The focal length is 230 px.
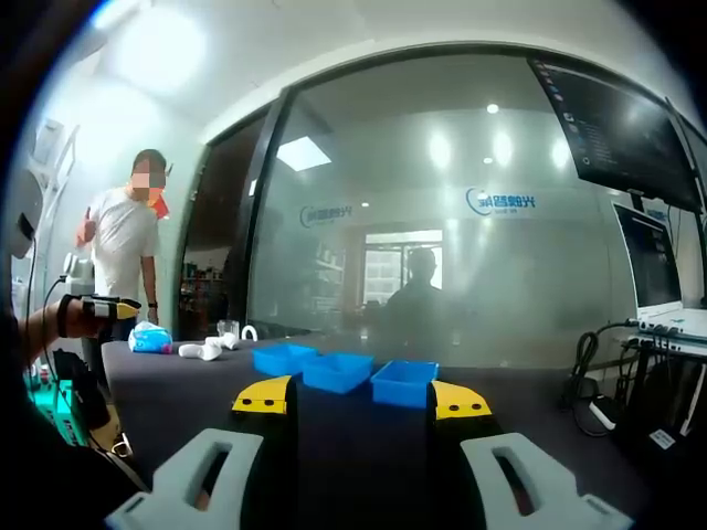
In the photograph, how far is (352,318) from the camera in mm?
792

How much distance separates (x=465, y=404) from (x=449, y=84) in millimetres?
1182

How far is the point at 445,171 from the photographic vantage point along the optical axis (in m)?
0.73

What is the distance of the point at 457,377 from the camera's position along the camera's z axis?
544mm

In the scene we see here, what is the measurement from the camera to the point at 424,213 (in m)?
0.74

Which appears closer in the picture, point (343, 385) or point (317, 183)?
point (343, 385)

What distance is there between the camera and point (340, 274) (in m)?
0.83

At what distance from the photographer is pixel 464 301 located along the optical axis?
66.4cm

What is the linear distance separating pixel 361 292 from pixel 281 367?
0.38m

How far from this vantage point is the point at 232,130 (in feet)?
4.52

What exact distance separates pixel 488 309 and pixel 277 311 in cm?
79.5

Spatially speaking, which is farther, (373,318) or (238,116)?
(238,116)

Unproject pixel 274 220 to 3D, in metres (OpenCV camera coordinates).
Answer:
(-0.420, -0.237, 0.992)

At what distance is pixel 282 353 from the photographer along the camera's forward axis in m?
0.63

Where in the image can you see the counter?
(177, 387)

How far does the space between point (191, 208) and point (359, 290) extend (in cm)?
163.1

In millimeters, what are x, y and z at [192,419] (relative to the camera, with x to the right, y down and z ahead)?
(-255, 215, 219)

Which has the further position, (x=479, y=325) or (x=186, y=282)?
(x=186, y=282)
